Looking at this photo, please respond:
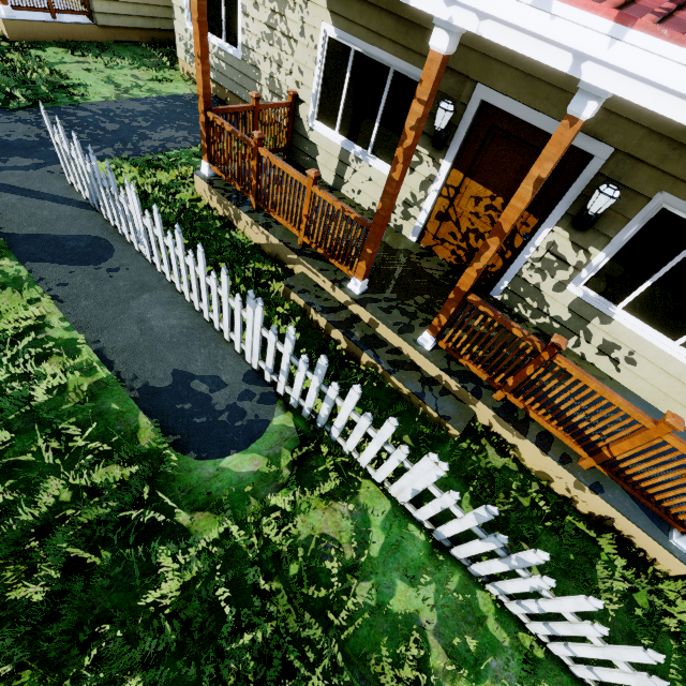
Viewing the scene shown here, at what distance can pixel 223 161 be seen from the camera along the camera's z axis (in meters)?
5.27

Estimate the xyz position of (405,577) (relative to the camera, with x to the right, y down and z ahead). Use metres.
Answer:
(0.56, 2.11, 3.09)

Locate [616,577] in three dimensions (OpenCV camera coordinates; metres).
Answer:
(2.78, 2.38, 3.48)

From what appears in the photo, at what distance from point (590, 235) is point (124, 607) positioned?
598 cm

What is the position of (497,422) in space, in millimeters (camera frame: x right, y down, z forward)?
(1803, 929, 3992)

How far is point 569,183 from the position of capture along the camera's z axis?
4113 millimetres

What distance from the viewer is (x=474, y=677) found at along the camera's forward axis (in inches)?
108

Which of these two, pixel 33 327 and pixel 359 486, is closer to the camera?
pixel 359 486

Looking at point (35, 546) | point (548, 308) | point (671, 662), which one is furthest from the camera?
point (548, 308)

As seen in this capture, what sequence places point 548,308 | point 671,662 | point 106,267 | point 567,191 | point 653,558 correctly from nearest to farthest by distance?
point 671,662 → point 653,558 → point 567,191 → point 106,267 → point 548,308

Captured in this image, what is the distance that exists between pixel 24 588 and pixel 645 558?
18.0 feet

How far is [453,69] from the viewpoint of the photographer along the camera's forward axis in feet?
14.0

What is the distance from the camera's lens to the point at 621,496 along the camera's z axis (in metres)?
3.62

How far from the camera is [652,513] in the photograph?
358cm

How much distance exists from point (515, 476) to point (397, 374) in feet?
5.72

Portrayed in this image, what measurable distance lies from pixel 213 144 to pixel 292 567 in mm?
5699

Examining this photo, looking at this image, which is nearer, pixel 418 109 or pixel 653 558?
pixel 418 109

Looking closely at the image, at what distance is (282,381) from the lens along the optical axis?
385 centimetres

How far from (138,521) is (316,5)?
6904mm

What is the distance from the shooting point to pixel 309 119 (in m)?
6.00

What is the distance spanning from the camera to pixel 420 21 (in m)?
4.25

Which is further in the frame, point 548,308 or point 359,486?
point 548,308

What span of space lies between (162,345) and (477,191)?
15.3 feet
